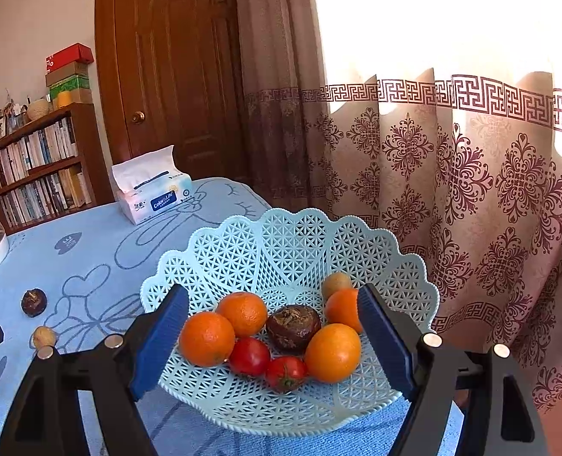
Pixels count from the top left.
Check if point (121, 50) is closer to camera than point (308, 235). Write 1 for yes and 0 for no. 0
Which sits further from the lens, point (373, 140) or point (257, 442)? Probably point (373, 140).
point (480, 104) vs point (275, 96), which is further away Point (275, 96) is more distant.
